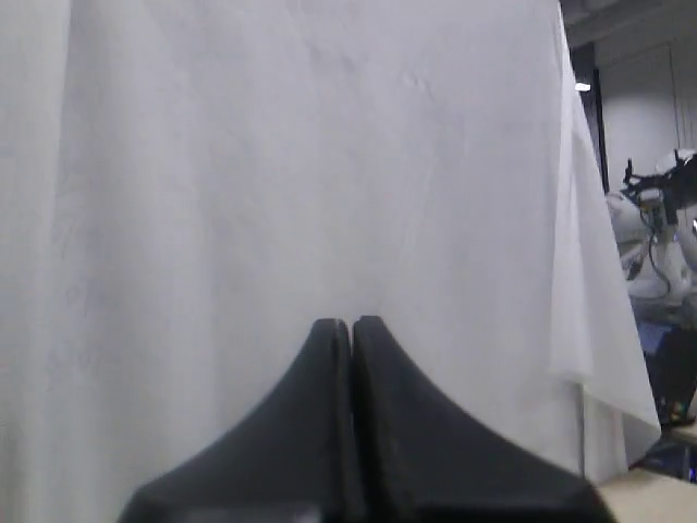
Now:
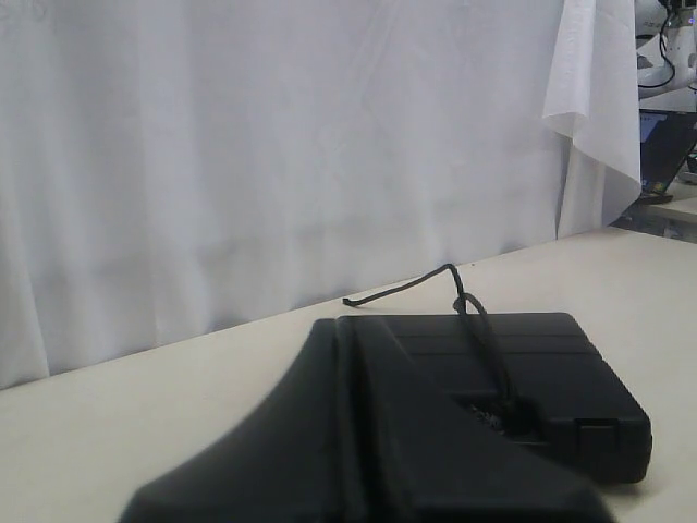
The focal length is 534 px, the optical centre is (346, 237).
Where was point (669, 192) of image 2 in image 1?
[691, 413]
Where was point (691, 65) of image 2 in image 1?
[684, 279]
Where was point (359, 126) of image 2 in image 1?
hidden
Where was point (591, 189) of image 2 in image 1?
[612, 429]
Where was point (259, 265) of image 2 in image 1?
out of view
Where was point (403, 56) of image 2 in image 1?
[409, 339]
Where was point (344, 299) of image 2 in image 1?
out of view
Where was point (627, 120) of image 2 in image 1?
[633, 360]
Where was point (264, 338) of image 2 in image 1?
out of view
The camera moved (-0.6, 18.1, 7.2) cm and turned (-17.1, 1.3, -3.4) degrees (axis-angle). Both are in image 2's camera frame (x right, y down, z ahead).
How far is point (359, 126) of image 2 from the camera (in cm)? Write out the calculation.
In image 1: hidden, so can't triangulate
Estimated depth ≈ 80.2 cm
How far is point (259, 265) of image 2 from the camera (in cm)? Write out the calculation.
In image 1: out of view, so can't triangulate
Estimated depth ≈ 76.4 cm
